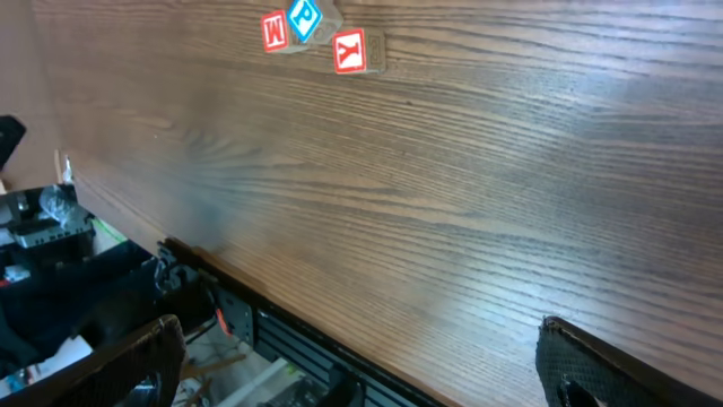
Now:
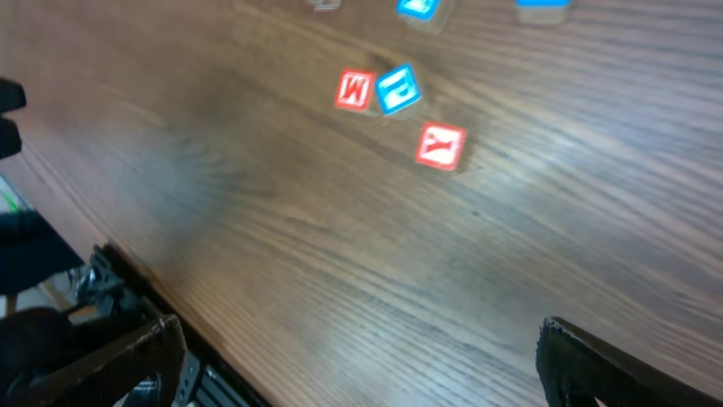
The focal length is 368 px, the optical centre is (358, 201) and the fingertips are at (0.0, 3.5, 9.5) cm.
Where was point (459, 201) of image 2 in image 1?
[392, 97]
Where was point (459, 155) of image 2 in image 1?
[365, 53]
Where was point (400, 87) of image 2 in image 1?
[305, 12]
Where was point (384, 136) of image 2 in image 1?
[319, 64]
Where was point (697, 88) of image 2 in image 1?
out of view
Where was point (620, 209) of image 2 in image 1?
[524, 48]
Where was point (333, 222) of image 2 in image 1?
[307, 155]
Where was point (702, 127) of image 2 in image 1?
out of view
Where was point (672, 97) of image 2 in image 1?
out of view
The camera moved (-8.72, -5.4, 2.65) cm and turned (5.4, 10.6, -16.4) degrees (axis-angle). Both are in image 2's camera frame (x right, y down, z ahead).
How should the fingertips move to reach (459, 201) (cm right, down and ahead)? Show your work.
Match in image 1: (392, 97)
Lens distortion: small
Without the rotation = (392, 97) rotated by (-5.4, -10.6, 16.4) degrees = (347, 138)
Shift in x = 347 - 459 = -112 px
Pixels from centre = 347 - 358 = -11 px
Depth = (focal length * move right - pixels from centre * move ahead) / shift = (368 * (-8.72) - (-11) * 2.65) / (-112) = (-3208.96 - (-29.15)) / (-112) = -3179.81 / (-112) = 28.4 cm
Right of the camera = (x - centre x) * depth / focal length = (459 - 358) * 28.4 / 368 = 7.8 cm
Down from the camera = (y - centre y) * depth / focal length = (201 - 201) * 28.4 / 368 = 0.0 cm
Offset = (right, down, depth) - fingertips = (7.8, 0.0, 28.4) - (0.0, 3.5, 9.5) = (7.8, -3.5, 18.9) cm
Is that point where the fingertips would close? no
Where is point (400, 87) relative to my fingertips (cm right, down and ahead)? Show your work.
Match in image 1: (305, 12)
Lens distortion: small
Without the rotation = (305, 12) rotated by (-5.4, -10.6, 16.4) degrees = (289, 32)
Shift in x = 289 - 400 = -111 px
Pixels from centre = 289 - 358 = -69 px
Depth = (focal length * move right - pixels from centre * move ahead) / shift = (368 * (-8.72) - (-69) * 2.65) / (-111) = (-3208.96 - (-182.85)) / (-111) = -3026.11 / (-111) = 27.3 cm
Right of the camera = (x - centre x) * depth / focal length = (400 - 358) * 27.3 / 368 = 3.1 cm
Down from the camera = (y - centre y) * depth / focal length = (87 - 201) * 27.3 / 368 = -8.5 cm
Offset = (right, down, depth) - fingertips = (3.1, -8.5, 27.3) - (0.0, 3.5, 9.5) = (3.1, -12.0, 17.8) cm
Is that point where the fingertips would close? no
